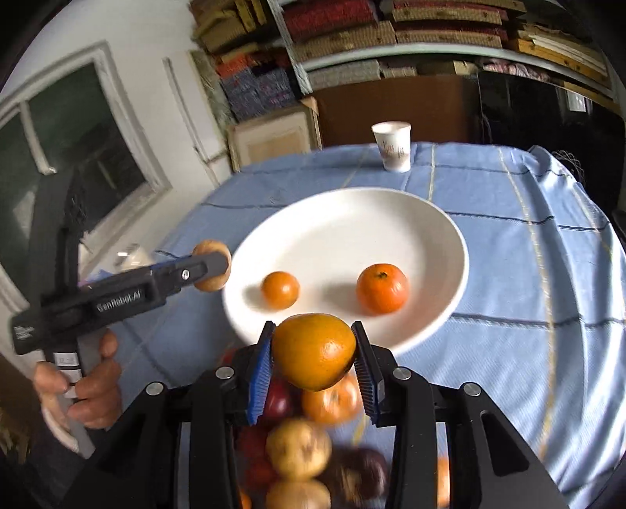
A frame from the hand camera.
please estimate depth for the orange-yellow fruit at (313, 350)
(a) 1.7in
(b) 3.8in
(c) 2.6in
-> (b) 3.8in
Need to know if the white plate at (391, 211) is further from the camera than pixel (311, 363).
(a) No
(b) Yes
-> (b) Yes
Which would the camera see as farther away: pixel (223, 234) or pixel (232, 379)?
(a) pixel (232, 379)
(b) pixel (223, 234)
-> (b) pixel (223, 234)
What is the direct line distance between pixel (376, 414) and the orange-yellow fruit at (313, 350)?
(a) 1.5in
(b) 0.7in
-> (a) 1.5in
Tell me: pixel (488, 323) or pixel (376, 414), which is nearer the camera?
(a) pixel (488, 323)
(b) pixel (376, 414)
-> (b) pixel (376, 414)
